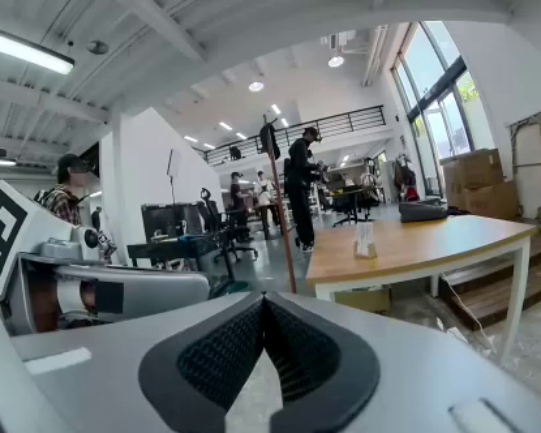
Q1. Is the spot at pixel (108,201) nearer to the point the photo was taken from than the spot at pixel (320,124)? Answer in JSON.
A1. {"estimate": true}

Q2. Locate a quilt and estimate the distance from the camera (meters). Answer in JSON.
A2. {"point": null, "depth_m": null}

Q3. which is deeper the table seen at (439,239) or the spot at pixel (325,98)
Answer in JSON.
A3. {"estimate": "spot at pixel (325,98)"}

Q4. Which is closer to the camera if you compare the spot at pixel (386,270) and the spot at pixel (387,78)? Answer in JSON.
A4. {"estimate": "spot at pixel (386,270)"}

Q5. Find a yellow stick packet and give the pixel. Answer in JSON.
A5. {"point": null}

